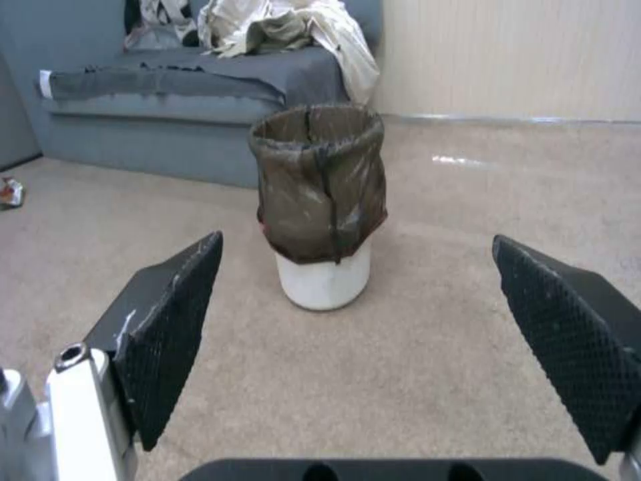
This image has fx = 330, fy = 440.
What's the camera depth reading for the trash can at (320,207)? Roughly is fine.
21 in

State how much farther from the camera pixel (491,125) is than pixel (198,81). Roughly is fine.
14 in

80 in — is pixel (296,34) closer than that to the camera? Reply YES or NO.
YES

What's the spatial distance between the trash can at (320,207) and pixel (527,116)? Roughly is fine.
48 in

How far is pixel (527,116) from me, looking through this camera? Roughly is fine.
53 in

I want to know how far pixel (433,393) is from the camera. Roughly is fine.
19 in

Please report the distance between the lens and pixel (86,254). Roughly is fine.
34 in

